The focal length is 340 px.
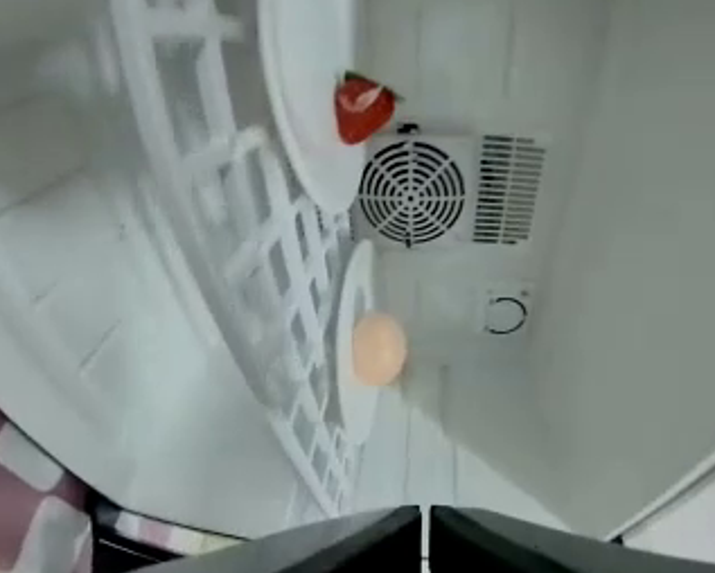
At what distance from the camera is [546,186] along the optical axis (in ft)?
0.755

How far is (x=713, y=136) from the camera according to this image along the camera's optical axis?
0.092 metres

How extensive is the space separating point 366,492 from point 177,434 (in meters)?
0.200

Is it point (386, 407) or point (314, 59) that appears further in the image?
point (386, 407)

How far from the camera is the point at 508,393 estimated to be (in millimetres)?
285

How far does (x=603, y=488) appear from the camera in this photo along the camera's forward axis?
160 mm

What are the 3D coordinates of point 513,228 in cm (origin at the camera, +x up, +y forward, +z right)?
(4.9, 25.5, 12.2)

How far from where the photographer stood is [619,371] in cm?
16.2

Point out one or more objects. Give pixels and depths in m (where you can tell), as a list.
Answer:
- white wire shelf (213, 201)
- egg (375, 353)
- round fan grille (418, 188): 0.244 m
- white plate (307, 43): 0.130 m

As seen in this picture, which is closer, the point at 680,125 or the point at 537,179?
the point at 680,125

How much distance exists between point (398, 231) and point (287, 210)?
14.0 centimetres

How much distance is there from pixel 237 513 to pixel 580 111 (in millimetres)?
396

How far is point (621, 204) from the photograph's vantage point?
0.169 meters

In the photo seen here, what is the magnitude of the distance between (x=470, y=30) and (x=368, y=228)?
0.516 feet

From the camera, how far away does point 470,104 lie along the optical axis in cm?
21.3

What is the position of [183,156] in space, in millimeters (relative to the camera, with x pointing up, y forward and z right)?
(33, 83, -43)

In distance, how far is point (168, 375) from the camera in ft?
1.076
